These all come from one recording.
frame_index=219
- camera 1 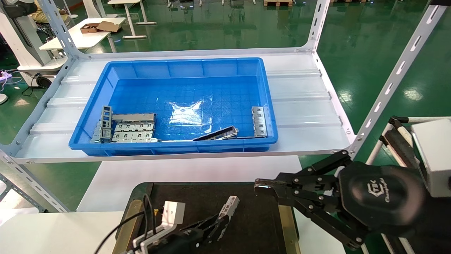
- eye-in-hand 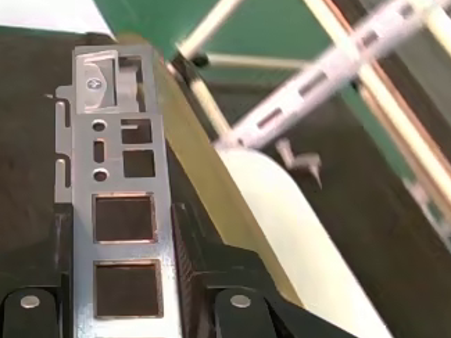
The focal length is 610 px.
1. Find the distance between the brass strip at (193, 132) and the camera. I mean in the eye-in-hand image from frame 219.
~42.2 centimeters
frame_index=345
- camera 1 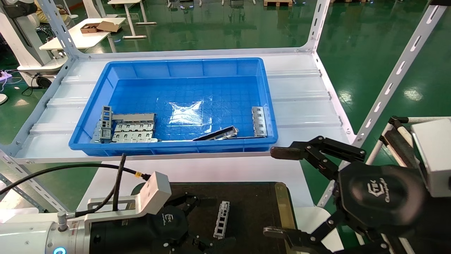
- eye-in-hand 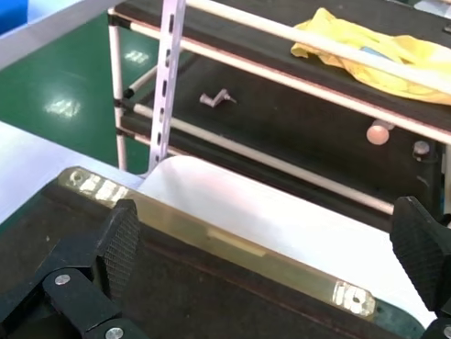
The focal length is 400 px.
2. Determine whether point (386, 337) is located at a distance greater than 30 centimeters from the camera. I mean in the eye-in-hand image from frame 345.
yep
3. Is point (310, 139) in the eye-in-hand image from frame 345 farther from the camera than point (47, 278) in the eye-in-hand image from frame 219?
yep
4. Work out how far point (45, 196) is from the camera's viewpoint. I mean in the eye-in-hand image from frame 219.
~31.4 centimeters
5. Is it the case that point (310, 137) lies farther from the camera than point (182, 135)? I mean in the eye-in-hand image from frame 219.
yep
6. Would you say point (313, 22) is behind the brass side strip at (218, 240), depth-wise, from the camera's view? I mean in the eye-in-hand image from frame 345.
yep
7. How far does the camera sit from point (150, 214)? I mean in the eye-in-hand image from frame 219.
~16.1 centimeters
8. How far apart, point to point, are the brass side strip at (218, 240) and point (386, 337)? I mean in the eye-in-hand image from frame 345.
~23.1 centimeters
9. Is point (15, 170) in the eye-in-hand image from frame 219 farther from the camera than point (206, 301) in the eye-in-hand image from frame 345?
nope
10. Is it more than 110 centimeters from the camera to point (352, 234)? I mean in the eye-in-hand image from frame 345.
nope
